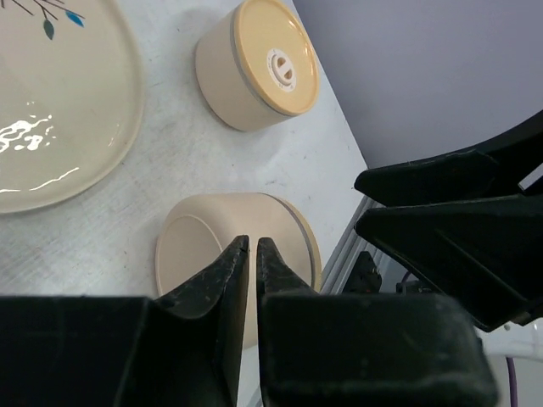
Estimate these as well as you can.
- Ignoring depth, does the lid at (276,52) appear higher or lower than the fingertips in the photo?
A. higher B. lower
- A. higher
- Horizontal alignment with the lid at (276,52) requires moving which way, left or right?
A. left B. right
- B. right
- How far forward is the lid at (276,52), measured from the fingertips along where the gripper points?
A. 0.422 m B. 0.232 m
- B. 0.232 m
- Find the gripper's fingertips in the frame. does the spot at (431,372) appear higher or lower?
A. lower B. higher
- A. lower
